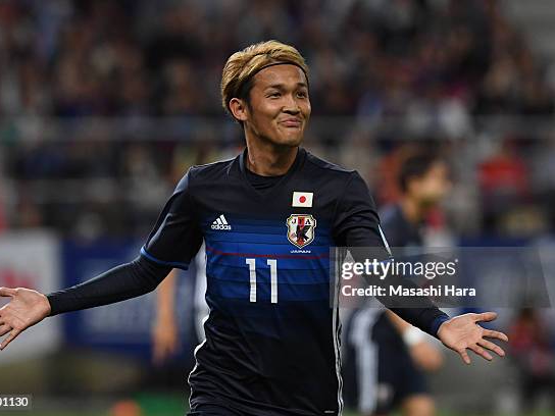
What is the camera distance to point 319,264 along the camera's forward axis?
10.5 metres

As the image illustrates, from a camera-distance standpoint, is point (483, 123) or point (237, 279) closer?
point (237, 279)

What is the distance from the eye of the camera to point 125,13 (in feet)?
126

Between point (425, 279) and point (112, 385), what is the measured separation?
58.5 feet

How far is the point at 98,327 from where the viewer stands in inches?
1114

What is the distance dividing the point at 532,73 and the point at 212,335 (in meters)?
24.6

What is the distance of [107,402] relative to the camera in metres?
27.9

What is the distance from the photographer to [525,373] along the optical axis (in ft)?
89.2

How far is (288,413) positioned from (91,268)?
58.6 feet

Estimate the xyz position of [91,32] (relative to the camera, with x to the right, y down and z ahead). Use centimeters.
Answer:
(-253, -239, 3653)

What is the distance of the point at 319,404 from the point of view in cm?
1055

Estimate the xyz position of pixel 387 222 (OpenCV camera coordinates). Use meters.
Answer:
(0.69, 0.09, 16.94)

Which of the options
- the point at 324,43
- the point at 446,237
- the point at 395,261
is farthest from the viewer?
the point at 324,43

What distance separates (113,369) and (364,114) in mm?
6445

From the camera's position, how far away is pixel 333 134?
31.6 m

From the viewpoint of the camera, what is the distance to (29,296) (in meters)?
10.6

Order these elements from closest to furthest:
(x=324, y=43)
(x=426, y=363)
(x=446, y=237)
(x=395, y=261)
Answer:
(x=395, y=261), (x=426, y=363), (x=446, y=237), (x=324, y=43)

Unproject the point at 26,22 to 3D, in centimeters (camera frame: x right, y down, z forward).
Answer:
(-344, -253, 3671)

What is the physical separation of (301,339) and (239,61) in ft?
3.74

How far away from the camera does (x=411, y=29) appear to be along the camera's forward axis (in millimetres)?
37659

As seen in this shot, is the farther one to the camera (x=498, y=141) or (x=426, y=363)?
(x=498, y=141)

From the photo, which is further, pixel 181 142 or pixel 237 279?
pixel 181 142

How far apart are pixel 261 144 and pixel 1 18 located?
2587 cm
